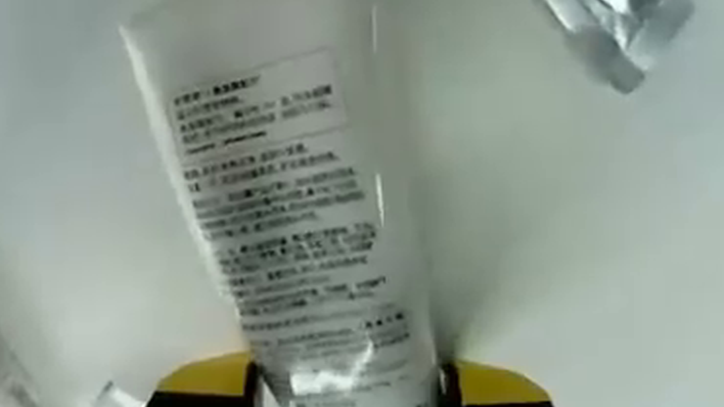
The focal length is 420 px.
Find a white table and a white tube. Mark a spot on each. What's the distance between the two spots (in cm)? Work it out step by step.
White table: pixel (674, 171), depth: about 9.6 cm
White tube: pixel (292, 202), depth: about 7.9 cm
Offset in the image plane: about 10.9 cm
Depth offset = 9.6 - 7.9 = 1.7 cm
Distance = sqrt(offset in the image plane^2 + depth offset^2) = sqrt(10.9^2 + 1.7^2) = 11.0 cm
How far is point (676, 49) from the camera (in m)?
0.09
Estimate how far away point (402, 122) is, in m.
0.10
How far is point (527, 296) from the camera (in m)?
0.11
